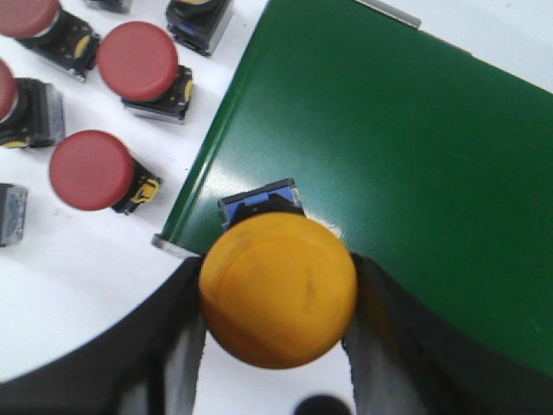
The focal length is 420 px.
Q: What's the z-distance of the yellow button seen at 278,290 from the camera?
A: 10.1 centimetres.
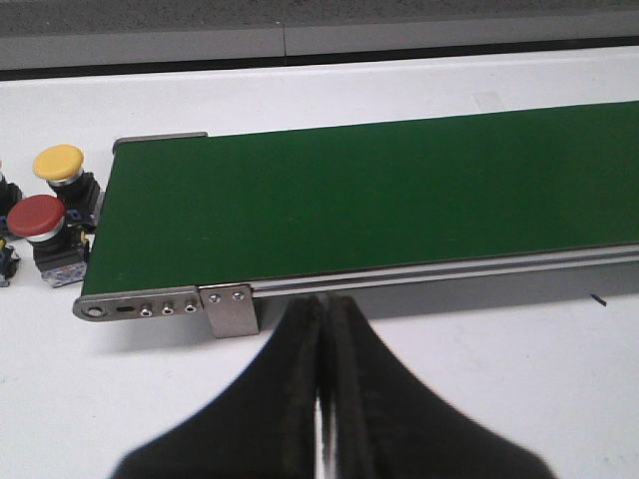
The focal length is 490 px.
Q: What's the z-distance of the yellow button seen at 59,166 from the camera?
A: 39.0 centimetres.
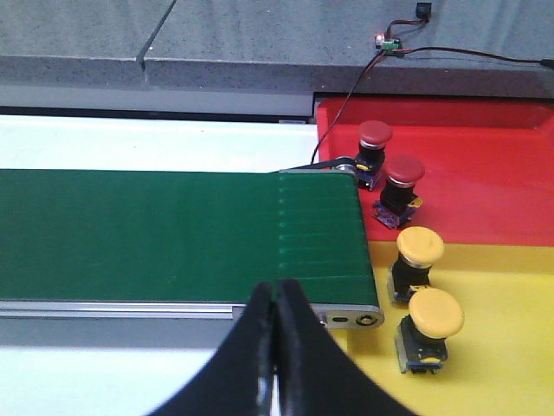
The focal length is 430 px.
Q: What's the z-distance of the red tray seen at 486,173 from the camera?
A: 52.4 centimetres.
